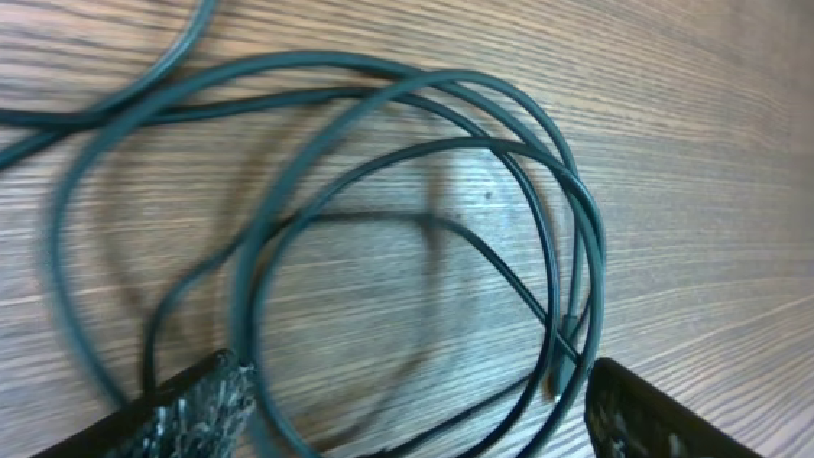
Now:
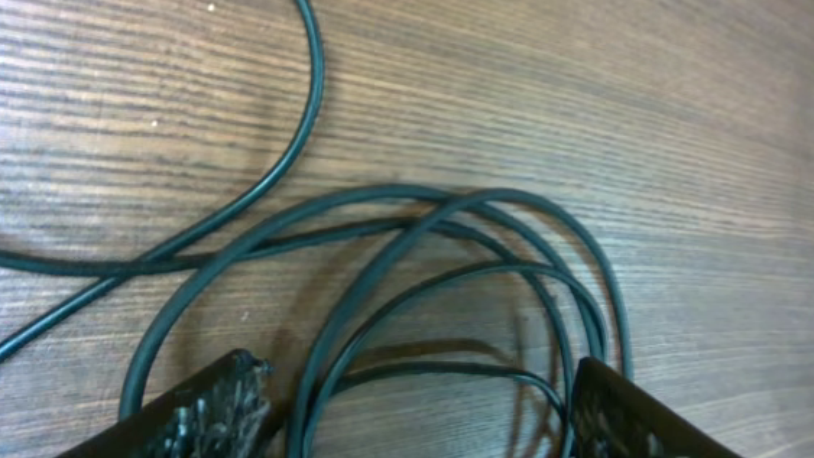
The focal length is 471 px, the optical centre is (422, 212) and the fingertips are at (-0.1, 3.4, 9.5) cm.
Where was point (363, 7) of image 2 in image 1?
out of view
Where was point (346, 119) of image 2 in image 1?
out of view
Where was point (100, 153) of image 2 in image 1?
out of view
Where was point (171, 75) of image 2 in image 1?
out of view
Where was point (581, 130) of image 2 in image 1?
[513, 22]
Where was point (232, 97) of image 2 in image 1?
out of view
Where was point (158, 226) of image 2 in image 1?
[31, 109]
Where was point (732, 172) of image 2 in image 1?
[666, 74]
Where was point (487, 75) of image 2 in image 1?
out of view
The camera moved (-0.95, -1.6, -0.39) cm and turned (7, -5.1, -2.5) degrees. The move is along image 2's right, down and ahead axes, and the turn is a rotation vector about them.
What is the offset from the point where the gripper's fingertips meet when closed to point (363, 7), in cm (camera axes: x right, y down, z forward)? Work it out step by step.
Match in image 1: out of view, so can't triangulate
Depth by eye: about 14.1 cm
Right of the camera = (x - centre x) * depth / focal length = (363 - 422) * 14.1 / 471 = -1.8 cm
Down from the camera = (y - centre y) * depth / focal length = (7 - 212) * 14.1 / 471 = -6.1 cm
From the fingertips = (right, down, depth) - fingertips = (-1.8, -6.1, 14.1) - (-0.1, 3.4, 9.5) = (-1.7, -9.5, 4.6) cm
Would closing now pinch that exact spot? no
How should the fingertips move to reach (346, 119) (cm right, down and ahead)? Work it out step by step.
Match in image 1: out of view, so can't triangulate
Depth by eye: about 13.7 cm
Right of the camera = (x - centre x) * depth / focal length = (346 - 422) * 13.7 / 471 = -2.2 cm
Down from the camera = (y - centre y) * depth / focal length = (119 - 212) * 13.7 / 471 = -2.7 cm
From the fingertips = (right, down, depth) - fingertips = (-2.2, -2.7, 13.7) - (-0.1, 3.4, 9.5) = (-2.1, -6.1, 4.2) cm
Would closing now pinch that exact spot? no
